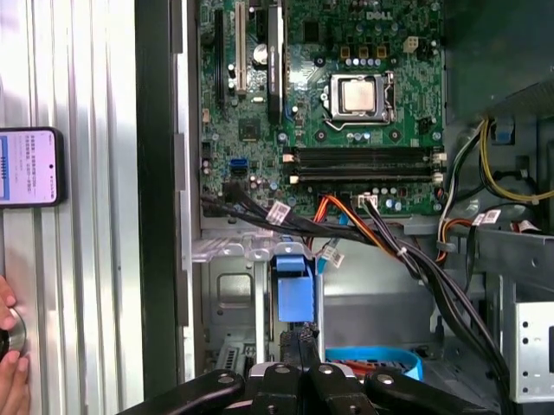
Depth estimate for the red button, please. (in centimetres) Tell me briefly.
I can't answer that: there isn't a red button in the photo.
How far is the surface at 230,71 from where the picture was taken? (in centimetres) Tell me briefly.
Close to 33.1 cm.
